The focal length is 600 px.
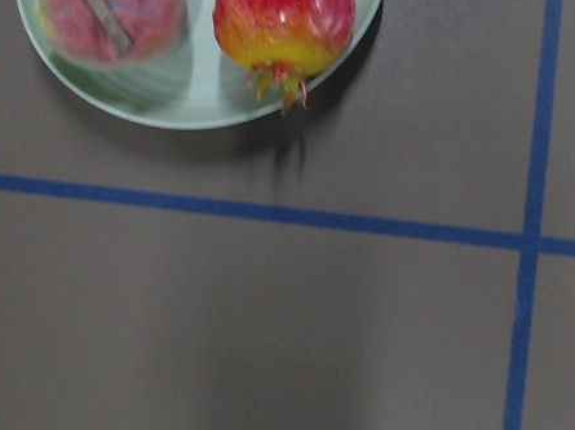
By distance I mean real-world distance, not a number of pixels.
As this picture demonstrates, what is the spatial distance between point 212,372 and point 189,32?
8.46 inches

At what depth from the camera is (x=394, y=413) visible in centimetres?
36.8

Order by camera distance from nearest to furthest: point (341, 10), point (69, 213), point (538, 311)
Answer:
1. point (341, 10)
2. point (538, 311)
3. point (69, 213)

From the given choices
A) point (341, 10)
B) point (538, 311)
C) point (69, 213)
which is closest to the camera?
point (341, 10)

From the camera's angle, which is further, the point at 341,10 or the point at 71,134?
the point at 71,134

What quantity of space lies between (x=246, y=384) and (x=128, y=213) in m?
0.130

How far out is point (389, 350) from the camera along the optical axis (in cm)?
36.9

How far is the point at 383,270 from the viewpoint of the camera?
0.371 m

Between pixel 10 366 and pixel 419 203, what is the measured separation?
27.6 centimetres

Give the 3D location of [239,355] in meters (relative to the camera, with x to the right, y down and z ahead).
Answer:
(-0.029, 0.087, 0.377)

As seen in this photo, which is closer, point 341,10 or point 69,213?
point 341,10

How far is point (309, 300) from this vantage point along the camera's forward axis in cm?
37.4

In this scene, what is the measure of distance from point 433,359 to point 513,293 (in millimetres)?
64

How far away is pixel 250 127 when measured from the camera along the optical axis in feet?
1.246

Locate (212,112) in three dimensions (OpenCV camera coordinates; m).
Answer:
(-0.047, -0.065, 0.377)

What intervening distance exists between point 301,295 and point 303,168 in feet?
0.260

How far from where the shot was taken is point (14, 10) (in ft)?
1.294

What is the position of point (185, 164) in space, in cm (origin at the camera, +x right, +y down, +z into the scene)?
(-6.5, -3.2, 38.3)

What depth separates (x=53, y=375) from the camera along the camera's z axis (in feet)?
1.266

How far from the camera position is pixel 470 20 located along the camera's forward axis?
1.215 ft

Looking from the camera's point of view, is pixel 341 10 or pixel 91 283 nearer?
pixel 341 10

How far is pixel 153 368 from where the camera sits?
0.381 m

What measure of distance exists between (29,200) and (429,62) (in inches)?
10.68
